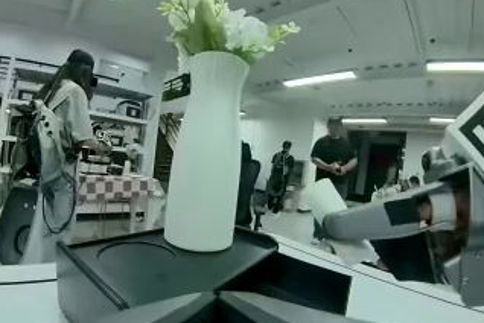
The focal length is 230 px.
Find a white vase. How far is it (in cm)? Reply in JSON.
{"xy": [203, 191], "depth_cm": 25.4}
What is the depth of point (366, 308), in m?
0.272
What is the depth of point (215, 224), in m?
0.260
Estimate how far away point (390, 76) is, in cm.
298.1
